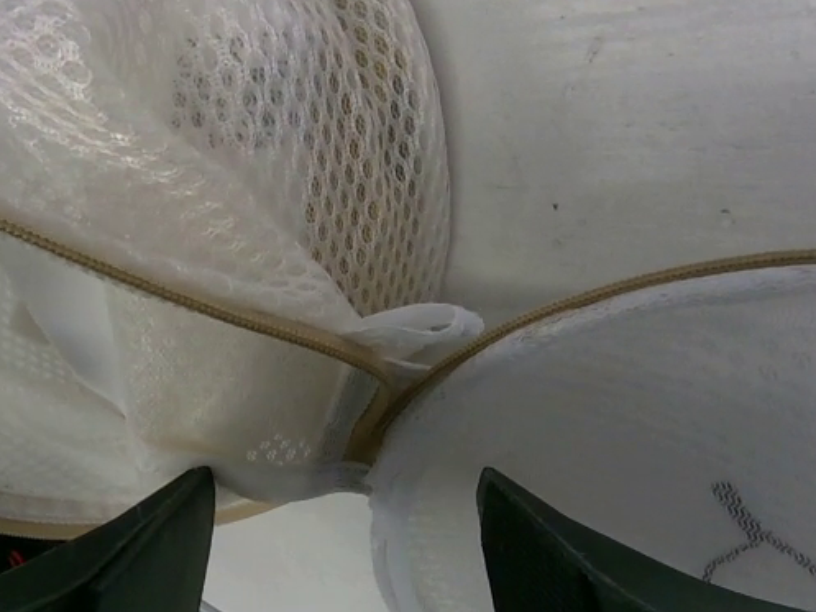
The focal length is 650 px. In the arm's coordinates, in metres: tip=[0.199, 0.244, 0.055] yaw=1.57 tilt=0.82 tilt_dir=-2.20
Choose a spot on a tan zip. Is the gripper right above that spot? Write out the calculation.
Tan zip: pixel (792, 256)
Where the gripper would land: (342, 463)
Error right in the image ≈ 0.070 m
Error up in the image ≈ 0.051 m
Image right, in the arm's axes = (cos(yaw), sin(yaw)) = (cos(1.57), sin(1.57)) = (0.001, 1.000)
Image up, in the arm's axes = (-sin(yaw), cos(yaw)) = (-1.000, 0.001)
Move = error right × image right + error up × image up = 0.070 × (0.001, 1.000) + 0.051 × (-1.000, 0.001) = (-0.051, 0.070) m
Target = tip + move = (0.199, 0.244) + (-0.051, 0.070) = (0.148, 0.314) m
Distance to move = √((-0.051)² + 0.070²) = 0.087 m
Lined up (within 0.02 m)? 0.087 ≥ 0.02, so no
